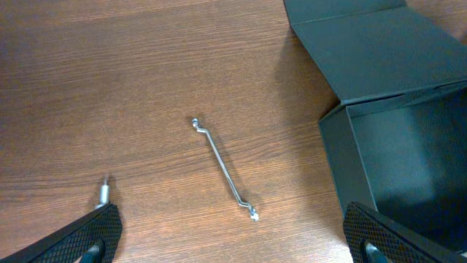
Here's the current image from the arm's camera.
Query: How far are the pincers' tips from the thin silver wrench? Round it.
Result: 23 cm
